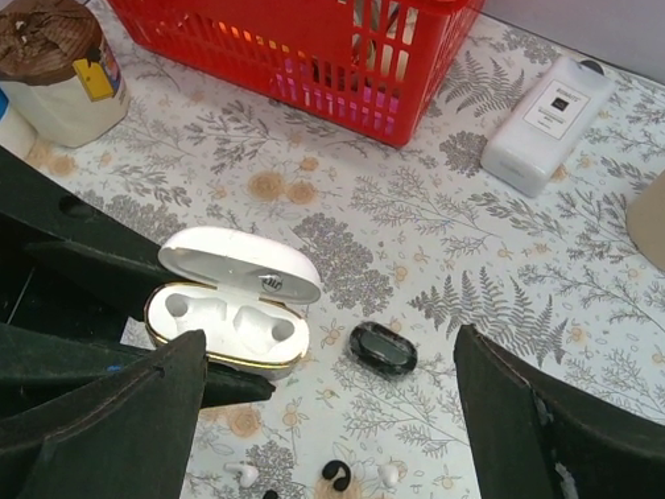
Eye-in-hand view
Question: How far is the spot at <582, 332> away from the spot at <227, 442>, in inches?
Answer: 14.1

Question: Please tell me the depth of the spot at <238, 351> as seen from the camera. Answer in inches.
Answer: 6.4

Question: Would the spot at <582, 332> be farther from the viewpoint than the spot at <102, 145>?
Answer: Nope

